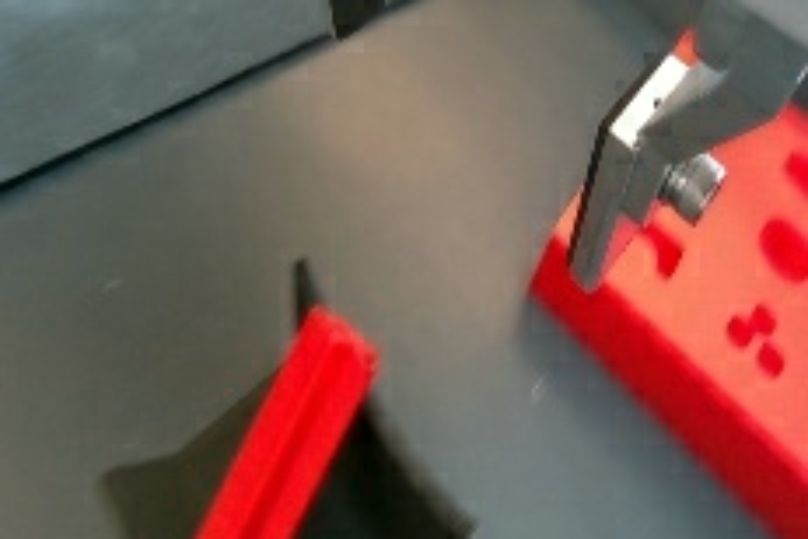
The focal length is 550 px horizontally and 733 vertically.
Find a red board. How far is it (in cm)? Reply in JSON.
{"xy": [271, 484], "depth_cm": 22.6}
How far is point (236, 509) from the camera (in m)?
0.230
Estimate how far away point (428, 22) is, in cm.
47.4
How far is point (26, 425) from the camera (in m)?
0.269
